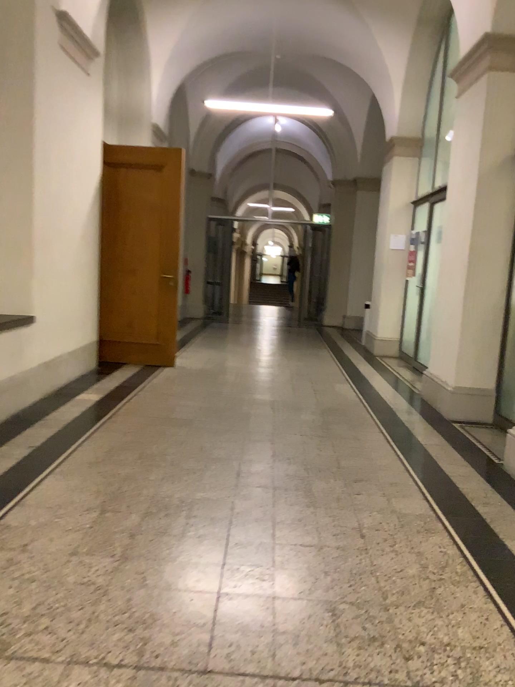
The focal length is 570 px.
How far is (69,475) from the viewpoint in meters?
3.01

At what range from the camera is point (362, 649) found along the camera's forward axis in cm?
178

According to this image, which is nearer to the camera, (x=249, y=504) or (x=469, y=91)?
(x=249, y=504)

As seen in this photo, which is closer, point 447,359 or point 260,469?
point 260,469

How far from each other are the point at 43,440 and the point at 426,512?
2306 mm

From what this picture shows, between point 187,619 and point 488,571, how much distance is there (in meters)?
1.23

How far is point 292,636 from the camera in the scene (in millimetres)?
1827

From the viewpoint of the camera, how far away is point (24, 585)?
2012 mm

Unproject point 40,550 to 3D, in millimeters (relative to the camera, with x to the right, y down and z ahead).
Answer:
(-855, 846, 2250)

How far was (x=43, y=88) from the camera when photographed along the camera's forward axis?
4246 millimetres

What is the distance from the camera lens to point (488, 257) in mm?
4664

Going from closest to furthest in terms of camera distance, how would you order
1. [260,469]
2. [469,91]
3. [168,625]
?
[168,625] < [260,469] < [469,91]

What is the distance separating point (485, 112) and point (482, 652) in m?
4.14

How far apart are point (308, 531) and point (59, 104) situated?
3.75m

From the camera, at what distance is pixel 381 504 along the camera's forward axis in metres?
2.89

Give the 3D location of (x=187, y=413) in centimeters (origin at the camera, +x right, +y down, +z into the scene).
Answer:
(-52, 59, 432)

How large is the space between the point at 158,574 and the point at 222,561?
0.27m

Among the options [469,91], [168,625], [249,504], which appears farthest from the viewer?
[469,91]

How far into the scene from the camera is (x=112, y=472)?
10.1ft

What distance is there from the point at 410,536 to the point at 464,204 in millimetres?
3150

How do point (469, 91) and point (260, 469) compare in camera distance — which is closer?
point (260, 469)

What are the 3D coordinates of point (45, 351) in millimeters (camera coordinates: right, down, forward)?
(-1678, 124, 4531)

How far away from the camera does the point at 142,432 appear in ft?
12.5
